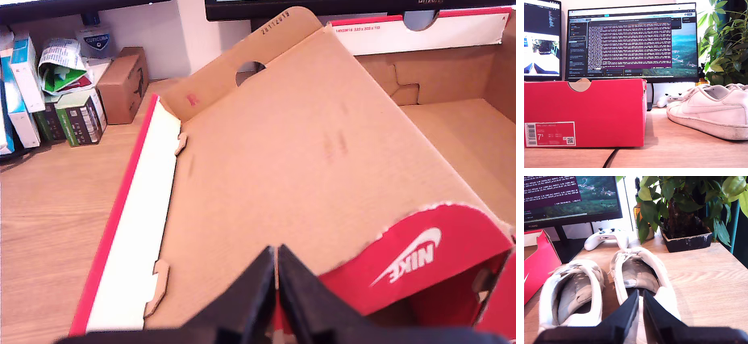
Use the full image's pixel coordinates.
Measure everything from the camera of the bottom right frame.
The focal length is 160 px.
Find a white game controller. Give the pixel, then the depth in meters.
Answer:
(606, 237), 0.532 meters

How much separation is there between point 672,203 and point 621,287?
331 mm

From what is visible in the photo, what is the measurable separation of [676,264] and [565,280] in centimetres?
25.2

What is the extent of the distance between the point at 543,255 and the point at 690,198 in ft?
1.330

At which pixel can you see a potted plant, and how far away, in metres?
[685,228], 0.497 metres

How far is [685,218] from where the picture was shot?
1.587ft

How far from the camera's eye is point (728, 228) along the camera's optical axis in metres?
0.532

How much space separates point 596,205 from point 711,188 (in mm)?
299

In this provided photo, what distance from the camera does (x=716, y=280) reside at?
0.326 m

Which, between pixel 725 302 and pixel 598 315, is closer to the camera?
pixel 598 315

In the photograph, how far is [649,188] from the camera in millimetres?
410

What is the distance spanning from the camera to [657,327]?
77mm

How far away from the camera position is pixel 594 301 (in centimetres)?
22.2

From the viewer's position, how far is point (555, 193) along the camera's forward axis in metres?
0.426

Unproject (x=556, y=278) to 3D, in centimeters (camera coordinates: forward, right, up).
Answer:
(26.6, -13.5, -3.1)

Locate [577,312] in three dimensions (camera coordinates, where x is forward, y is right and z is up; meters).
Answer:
(0.302, -0.115, -0.100)

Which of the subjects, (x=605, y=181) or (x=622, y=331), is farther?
(x=605, y=181)

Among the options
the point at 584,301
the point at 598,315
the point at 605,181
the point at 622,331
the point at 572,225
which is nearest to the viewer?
the point at 622,331

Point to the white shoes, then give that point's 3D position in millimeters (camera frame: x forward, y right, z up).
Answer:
(573, 291), at (277, -112, -56)

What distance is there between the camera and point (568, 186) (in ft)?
1.362
